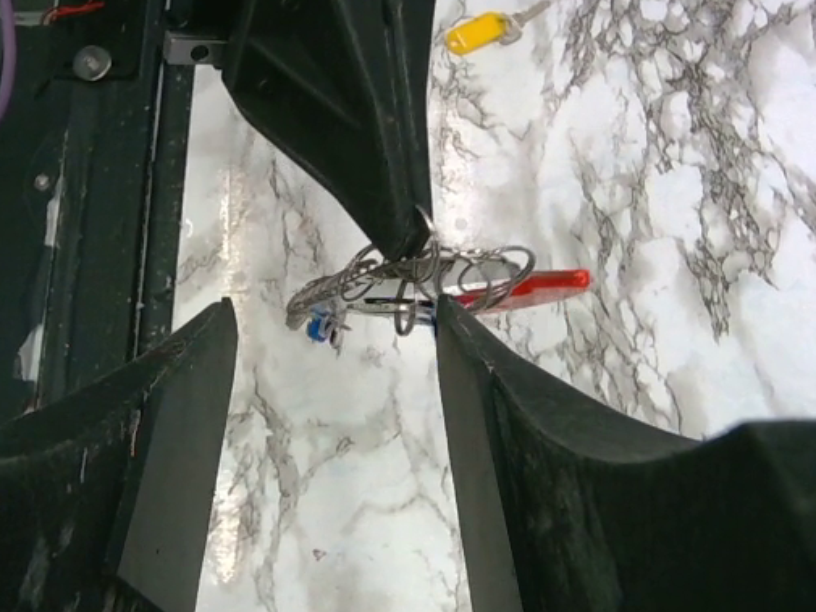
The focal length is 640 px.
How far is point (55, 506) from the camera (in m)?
0.062
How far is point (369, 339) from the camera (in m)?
0.437
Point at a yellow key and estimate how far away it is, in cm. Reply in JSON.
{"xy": [483, 29], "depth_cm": 48.8}
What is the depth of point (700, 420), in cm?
41.4
